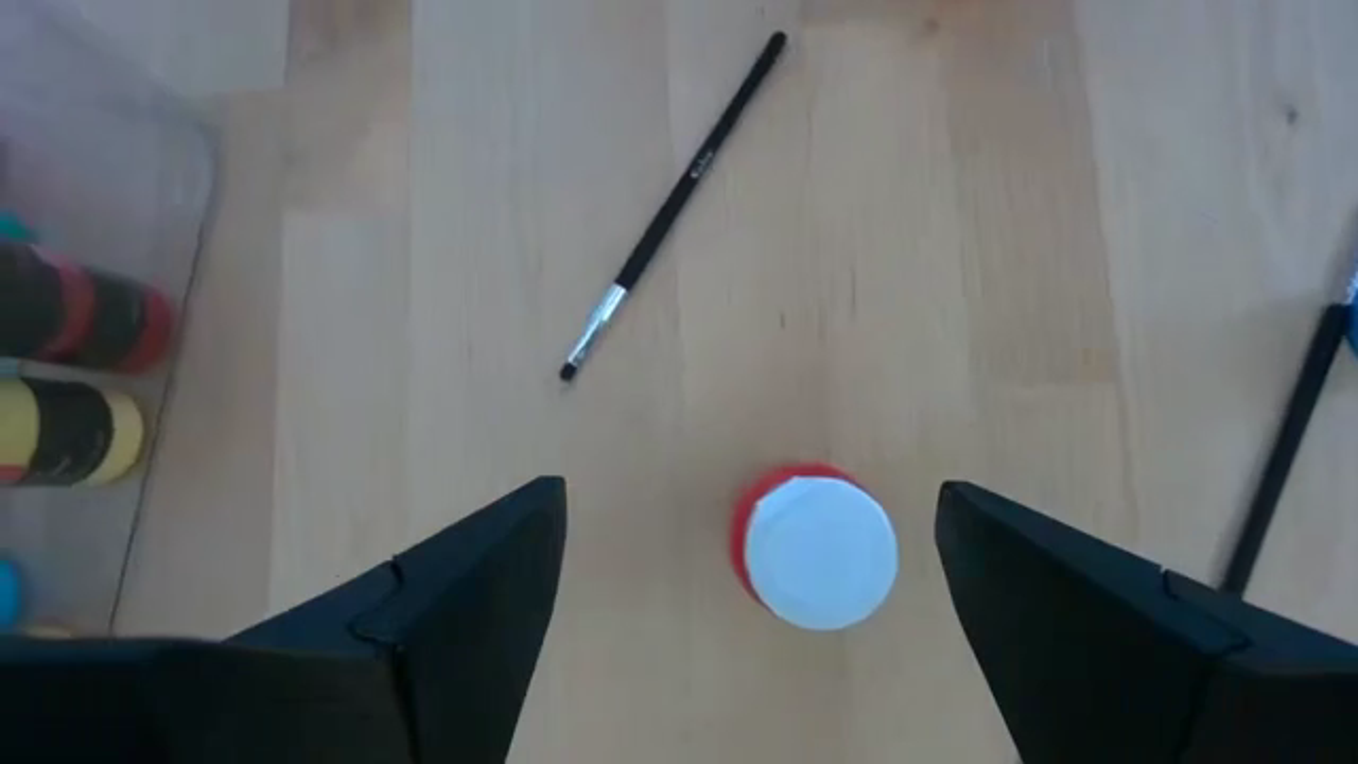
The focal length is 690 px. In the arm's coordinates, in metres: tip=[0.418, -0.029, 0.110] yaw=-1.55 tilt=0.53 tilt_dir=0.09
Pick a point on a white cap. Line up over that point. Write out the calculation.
White cap: pixel (817, 537)
Spot straight below the gripper: (745, 509)
Gap right in the image ~ 0.013 m
Gap up in the image ~ -0.005 m
Image right, in the arm's axes = (cos(yaw), sin(yaw)) = (cos(-1.55), sin(-1.55)) = (0.021, -1.000)
Image up, in the arm's axes = (-sin(yaw), cos(yaw)) = (1.000, 0.021)
Move = gap right * image right + gap up * image up = 0.013 * (0.021, -1.000) + (-0.005) * (1.000, 0.021) = (-0.005, -0.013) m
Target = tip + move = (0.418, -0.029) + (-0.005, -0.013) = (0.413, -0.042) m
Length of the move = sqrt((-0.005)**2 + (-0.013)**2) = 0.014 m
Lined up before moving (within 0.02 m)? 0.014 < 0.02, so yes
